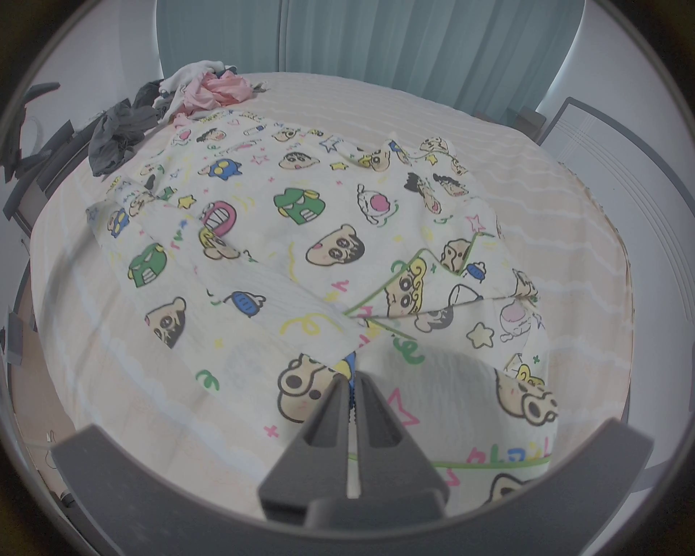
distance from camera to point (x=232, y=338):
10.3 centimetres
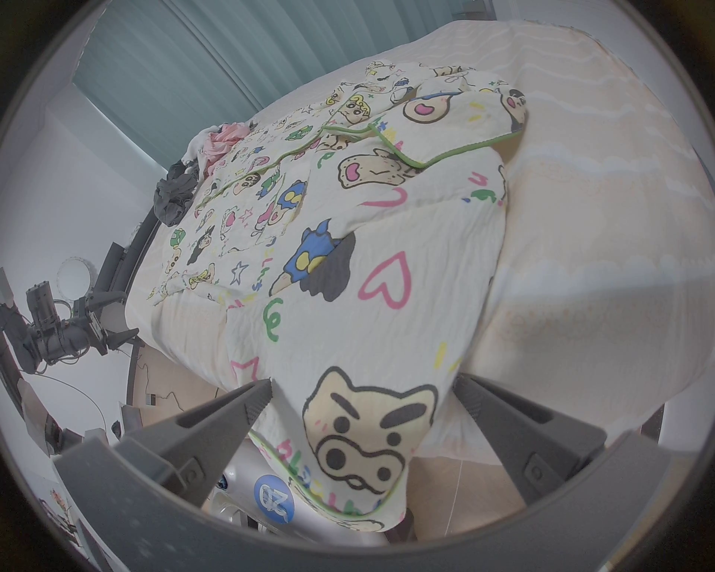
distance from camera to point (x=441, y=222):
7.6 centimetres
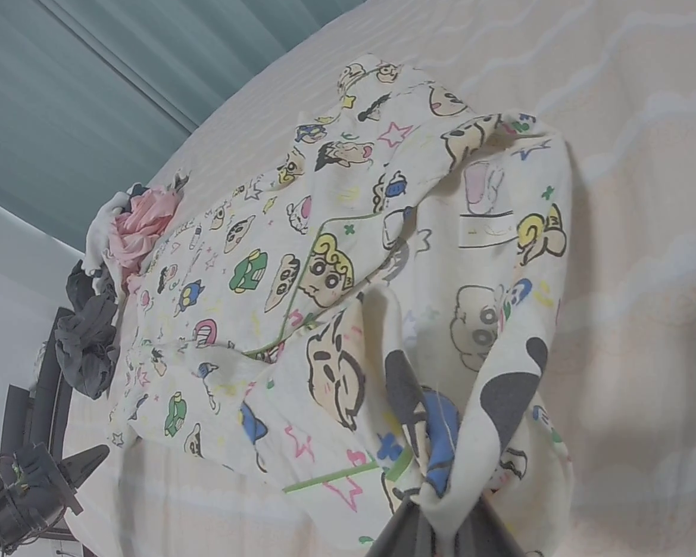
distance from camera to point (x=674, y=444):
5.5 centimetres
